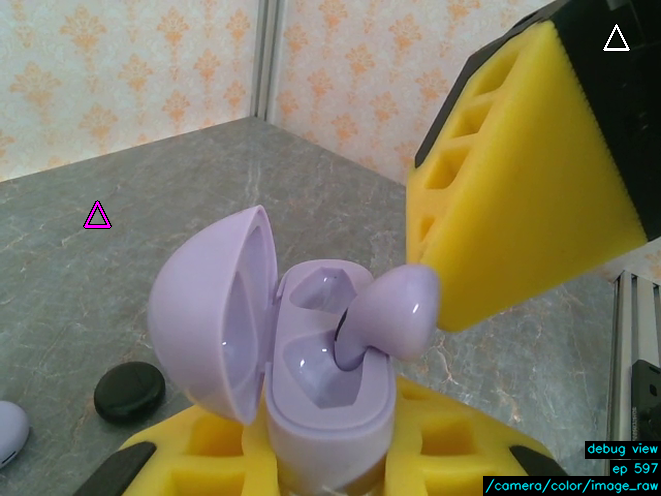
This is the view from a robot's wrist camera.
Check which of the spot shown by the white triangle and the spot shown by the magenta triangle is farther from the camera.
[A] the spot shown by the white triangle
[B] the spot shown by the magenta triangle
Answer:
B
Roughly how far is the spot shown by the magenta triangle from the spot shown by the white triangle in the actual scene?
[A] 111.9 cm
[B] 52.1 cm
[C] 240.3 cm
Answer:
B
